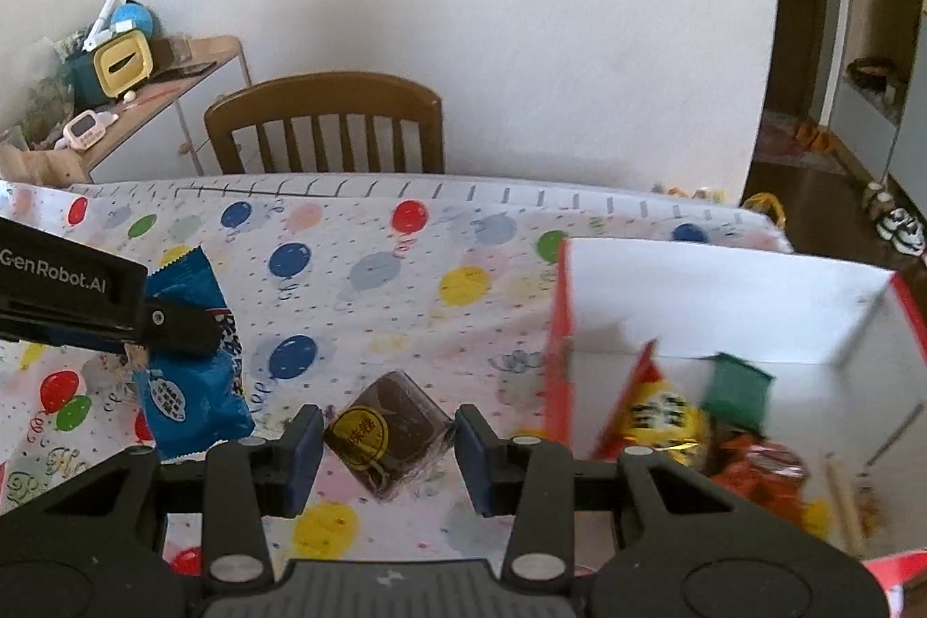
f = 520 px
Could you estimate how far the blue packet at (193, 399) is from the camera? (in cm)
Roughly 18.9 centimeters from the viewpoint.
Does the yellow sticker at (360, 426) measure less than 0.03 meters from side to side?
yes
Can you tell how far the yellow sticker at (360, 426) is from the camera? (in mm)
I'd say 135 millimeters.
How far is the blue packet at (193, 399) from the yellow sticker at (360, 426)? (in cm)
8.8 centimeters
